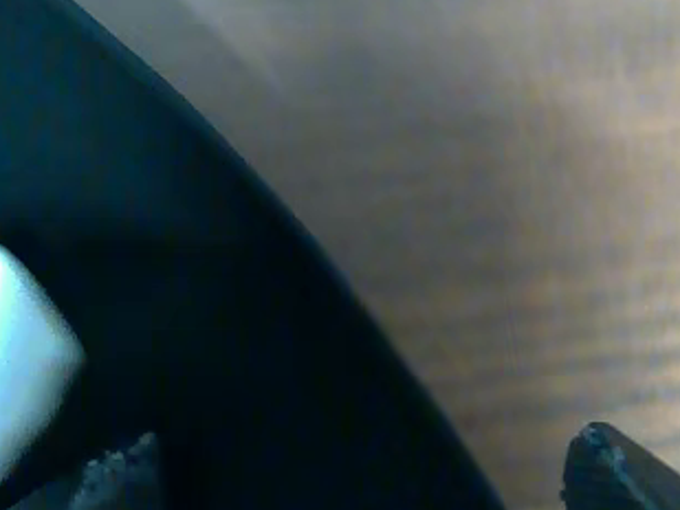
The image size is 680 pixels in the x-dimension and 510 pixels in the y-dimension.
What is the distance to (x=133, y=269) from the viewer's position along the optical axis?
127 millimetres

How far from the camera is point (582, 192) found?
134 millimetres

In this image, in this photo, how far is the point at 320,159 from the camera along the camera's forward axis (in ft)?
0.440

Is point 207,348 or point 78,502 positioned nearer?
point 78,502

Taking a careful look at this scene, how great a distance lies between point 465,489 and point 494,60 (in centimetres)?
8.0

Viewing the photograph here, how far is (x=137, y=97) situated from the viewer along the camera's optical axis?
5.20 inches

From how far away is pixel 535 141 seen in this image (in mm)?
135

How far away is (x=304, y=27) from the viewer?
0.139m

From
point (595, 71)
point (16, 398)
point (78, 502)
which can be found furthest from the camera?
point (595, 71)

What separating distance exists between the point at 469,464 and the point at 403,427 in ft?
0.044

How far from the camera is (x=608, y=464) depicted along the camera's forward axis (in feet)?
0.270

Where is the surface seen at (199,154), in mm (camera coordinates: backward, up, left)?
(-131, 18, 26)

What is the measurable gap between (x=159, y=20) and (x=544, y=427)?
105mm

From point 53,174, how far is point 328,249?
51 millimetres

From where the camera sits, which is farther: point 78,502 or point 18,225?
point 18,225

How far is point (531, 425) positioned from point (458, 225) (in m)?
0.038

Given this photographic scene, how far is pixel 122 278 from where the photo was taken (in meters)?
0.127

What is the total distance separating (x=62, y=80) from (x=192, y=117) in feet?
0.082

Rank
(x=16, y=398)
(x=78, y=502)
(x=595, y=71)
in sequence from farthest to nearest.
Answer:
1. (x=595, y=71)
2. (x=16, y=398)
3. (x=78, y=502)

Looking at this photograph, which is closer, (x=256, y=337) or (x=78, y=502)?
(x=78, y=502)

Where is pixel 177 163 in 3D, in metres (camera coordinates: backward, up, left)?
(-0.130, 0.017, 0.029)

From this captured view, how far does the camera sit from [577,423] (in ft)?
0.416

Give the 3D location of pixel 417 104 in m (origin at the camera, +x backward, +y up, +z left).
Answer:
(-0.136, 0.029, -0.015)
